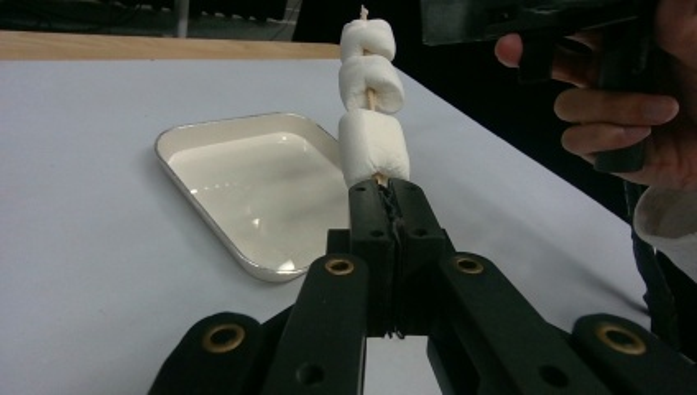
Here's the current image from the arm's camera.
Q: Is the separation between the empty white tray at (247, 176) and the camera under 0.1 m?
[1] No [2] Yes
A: [1]
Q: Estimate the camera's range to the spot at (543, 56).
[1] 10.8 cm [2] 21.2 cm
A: [2]
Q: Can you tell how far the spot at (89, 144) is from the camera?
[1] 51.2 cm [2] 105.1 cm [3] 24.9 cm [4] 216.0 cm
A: [3]
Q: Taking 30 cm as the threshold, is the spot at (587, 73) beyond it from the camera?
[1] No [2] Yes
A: [1]
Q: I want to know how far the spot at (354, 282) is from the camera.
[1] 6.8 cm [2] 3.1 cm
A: [1]
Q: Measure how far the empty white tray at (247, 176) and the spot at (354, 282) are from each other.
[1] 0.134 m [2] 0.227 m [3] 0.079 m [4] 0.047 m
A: [2]
